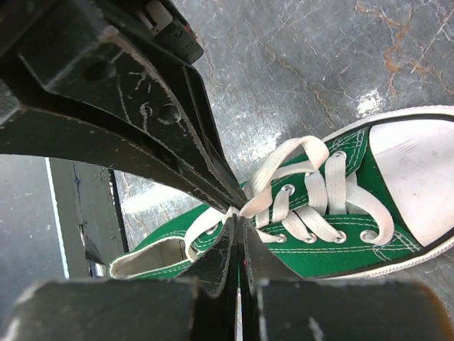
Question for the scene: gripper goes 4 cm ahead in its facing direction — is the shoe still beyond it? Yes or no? No.
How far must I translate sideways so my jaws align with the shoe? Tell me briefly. Something like 7.5 cm right.
